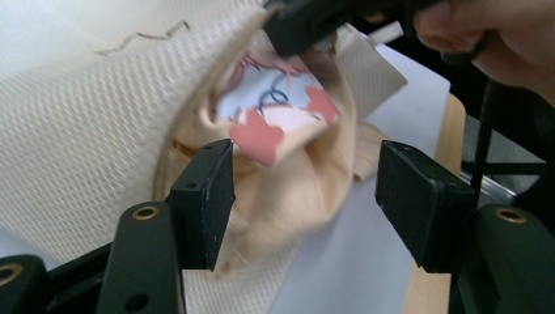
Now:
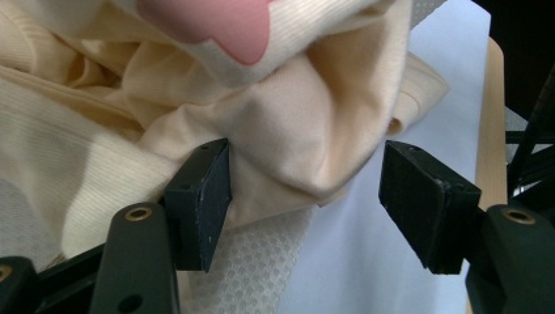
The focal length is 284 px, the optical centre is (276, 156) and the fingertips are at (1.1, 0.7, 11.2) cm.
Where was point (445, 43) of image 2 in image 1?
[407, 109]
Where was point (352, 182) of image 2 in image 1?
[337, 220]
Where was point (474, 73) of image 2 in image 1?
[430, 130]
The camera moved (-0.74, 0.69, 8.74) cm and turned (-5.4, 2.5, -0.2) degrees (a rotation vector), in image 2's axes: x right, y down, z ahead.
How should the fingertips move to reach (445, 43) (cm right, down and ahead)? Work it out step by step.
In image 1: (407, 109)
Lens distortion: small
Corrected for the turn = (407, 109) rotated by (5.4, -2.5, 0.2) degrees = (395, 83)
Shift in x = 395 - 445 = -50 px
Pixels from centre = 395 - 276 = 119 px
Depth = (focal length × move right - pixels from centre × move ahead) / shift = (284 × (-0.74) - 119 × 8.74) / (-50) = (-210.16 - 1040.06) / (-50) = -1250.22 / (-50) = 25.0 cm
Right of the camera ≈ 15.1 cm
Down from the camera ≈ -10.0 cm
Offset = (right, down, depth) - fingertips = (15.1, -10.0, 25.0) - (1.1, 0.7, 11.2) = (14.0, -10.7, 13.8) cm
Between the fingers? no
